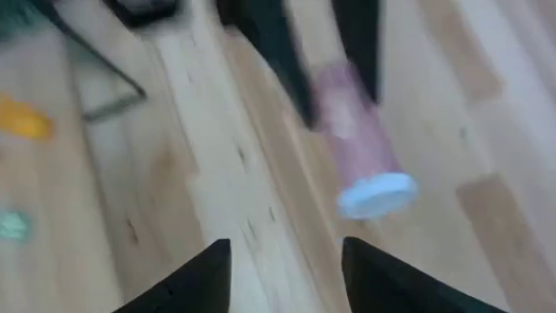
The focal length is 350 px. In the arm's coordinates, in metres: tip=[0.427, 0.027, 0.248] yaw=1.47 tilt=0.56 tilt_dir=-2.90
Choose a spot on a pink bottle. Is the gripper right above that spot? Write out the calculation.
Pink bottle: at (380, 189)
Spot straight below the gripper: (318, 254)
Offset right in the picture ≈ 0.030 m
Offset up in the picture ≈ 0.021 m
Picture right, in the arm's axes = (cos(yaw), sin(yaw)) = (cos(1.47), sin(1.47)) = (0.101, 0.995)
Picture up, in the arm's axes = (-sin(yaw), cos(yaw)) = (-0.995, 0.101)
Move = offset right × picture right + offset up × picture up = 0.030 × (0.101, 0.995) + 0.021 × (-0.995, 0.101) = (-0.018, 0.032) m
New position = tip + move = (0.427, 0.027) + (-0.018, 0.032) = (0.409, 0.059) m
Distance to move = √((-0.018)² + 0.032²) = 0.037 m
Lined up (within 0.02 m)? 0.037 ≥ 0.02, so no
